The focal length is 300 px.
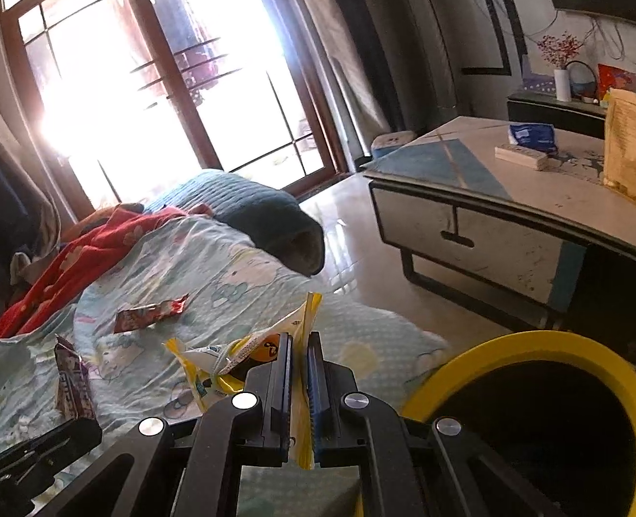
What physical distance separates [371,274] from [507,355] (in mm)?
994

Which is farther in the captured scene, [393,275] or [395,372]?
[393,275]

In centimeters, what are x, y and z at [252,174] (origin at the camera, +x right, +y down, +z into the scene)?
(-42.5, -55.7, 188.3)

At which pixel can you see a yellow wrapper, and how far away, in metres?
(302, 329), 0.119 metres

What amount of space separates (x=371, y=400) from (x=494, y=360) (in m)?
0.193

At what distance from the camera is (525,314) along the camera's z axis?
708 mm

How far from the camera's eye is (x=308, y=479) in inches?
5.66

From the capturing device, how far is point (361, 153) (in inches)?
79.04

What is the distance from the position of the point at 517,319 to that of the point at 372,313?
741mm

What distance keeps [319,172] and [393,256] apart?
3.564 ft

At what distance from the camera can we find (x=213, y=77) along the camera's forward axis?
4.954 ft

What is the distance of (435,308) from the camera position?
3.093 feet

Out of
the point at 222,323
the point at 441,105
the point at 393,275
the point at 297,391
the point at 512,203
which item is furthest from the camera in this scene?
the point at 441,105

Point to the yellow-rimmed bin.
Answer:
(540, 436)

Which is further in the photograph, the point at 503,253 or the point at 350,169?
the point at 350,169

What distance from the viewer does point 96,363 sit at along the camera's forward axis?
278 mm

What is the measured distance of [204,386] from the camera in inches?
5.65

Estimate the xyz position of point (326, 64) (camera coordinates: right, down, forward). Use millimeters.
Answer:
(70, -1245, 1625)

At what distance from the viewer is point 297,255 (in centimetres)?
91.6
